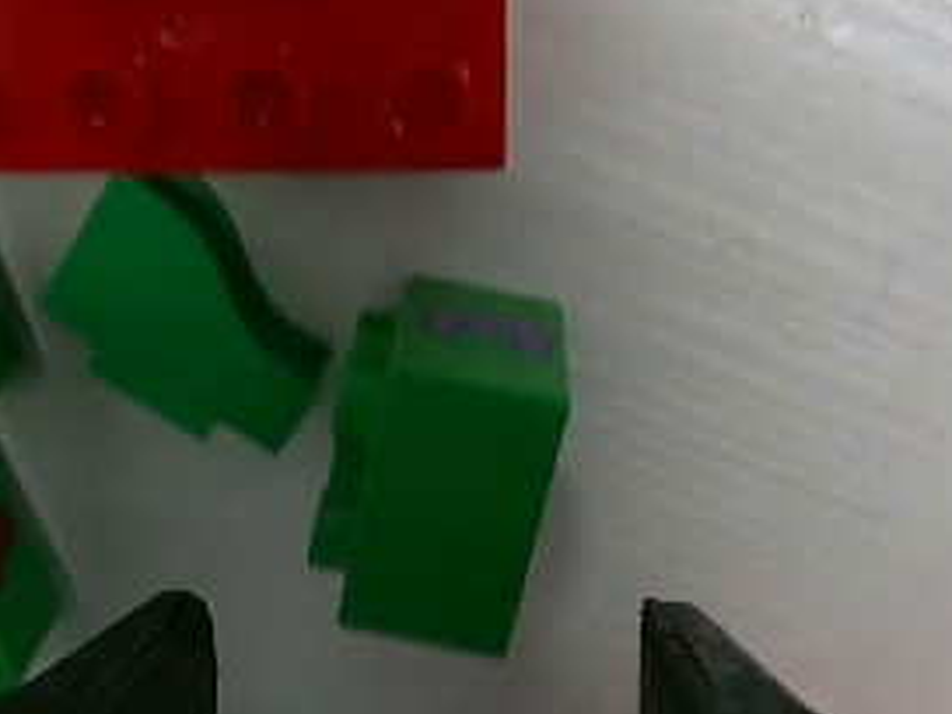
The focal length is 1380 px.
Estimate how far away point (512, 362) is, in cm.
14.6
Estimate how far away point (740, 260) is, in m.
0.164
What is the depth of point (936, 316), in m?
0.166
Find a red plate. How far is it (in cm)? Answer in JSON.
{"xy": [187, 5], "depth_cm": 13.3}
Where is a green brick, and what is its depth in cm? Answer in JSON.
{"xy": [446, 467], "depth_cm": 14.4}
